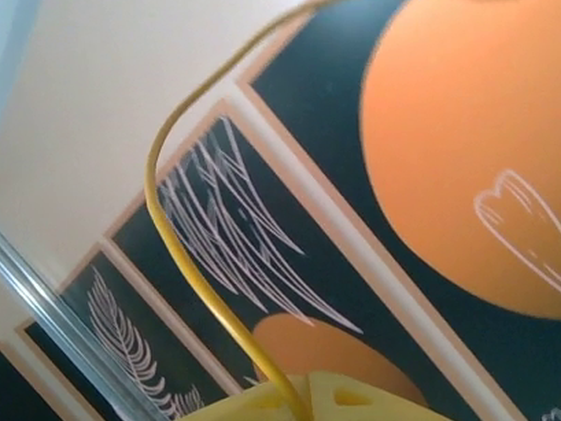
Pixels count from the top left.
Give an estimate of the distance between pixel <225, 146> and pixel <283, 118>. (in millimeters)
around 77 mm

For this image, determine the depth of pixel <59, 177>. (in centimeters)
around 69.4 cm

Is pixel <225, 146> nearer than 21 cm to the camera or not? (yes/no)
no

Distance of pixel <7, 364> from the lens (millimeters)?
around 842 mm

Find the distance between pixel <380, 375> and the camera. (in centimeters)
around 54.6 cm

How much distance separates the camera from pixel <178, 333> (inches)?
around 28.9 in

